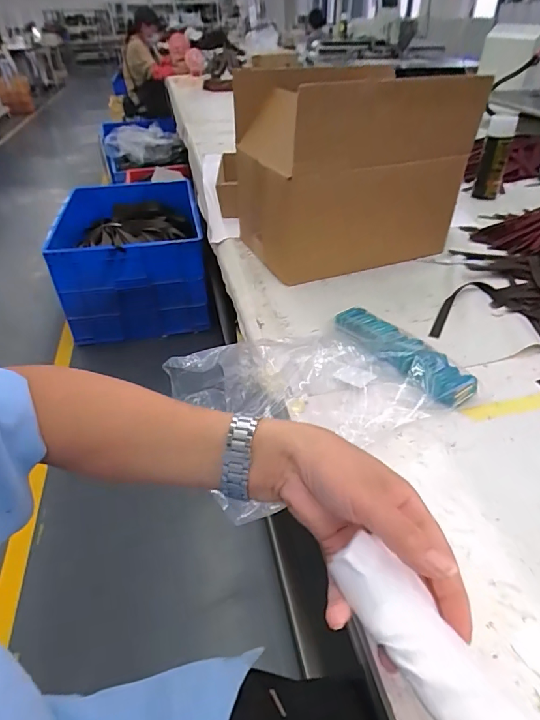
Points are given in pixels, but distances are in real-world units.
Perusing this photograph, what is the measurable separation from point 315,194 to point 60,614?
120.5 centimetres

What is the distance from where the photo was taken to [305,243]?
2.767 ft

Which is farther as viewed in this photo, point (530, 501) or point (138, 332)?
point (138, 332)

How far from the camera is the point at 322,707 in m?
0.418

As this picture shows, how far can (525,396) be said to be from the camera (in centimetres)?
56.8

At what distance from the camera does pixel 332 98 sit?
24.78 inches

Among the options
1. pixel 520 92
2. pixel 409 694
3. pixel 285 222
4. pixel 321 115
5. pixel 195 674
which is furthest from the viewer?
pixel 520 92

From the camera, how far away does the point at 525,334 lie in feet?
2.236

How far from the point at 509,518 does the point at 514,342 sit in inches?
12.93

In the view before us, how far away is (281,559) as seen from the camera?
3.989ft

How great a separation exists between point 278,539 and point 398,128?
3.411 ft

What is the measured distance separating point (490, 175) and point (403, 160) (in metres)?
0.481

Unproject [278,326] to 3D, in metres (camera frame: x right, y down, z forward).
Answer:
(0.014, -0.054, 0.695)

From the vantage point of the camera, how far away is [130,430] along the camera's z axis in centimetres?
35.0

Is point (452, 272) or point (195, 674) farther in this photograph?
point (452, 272)

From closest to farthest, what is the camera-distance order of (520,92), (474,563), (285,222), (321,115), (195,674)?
1. (474,563)
2. (195,674)
3. (321,115)
4. (285,222)
5. (520,92)

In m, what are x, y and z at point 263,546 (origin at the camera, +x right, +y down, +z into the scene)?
(-0.019, 0.525, 1.221)

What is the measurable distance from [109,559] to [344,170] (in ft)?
3.706

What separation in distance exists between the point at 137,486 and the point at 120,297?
0.908 meters

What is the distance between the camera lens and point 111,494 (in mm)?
1193

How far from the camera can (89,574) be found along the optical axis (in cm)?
117.3

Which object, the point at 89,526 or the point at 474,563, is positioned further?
the point at 89,526

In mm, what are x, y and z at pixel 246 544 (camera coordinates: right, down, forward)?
(-65, 520, 1222)
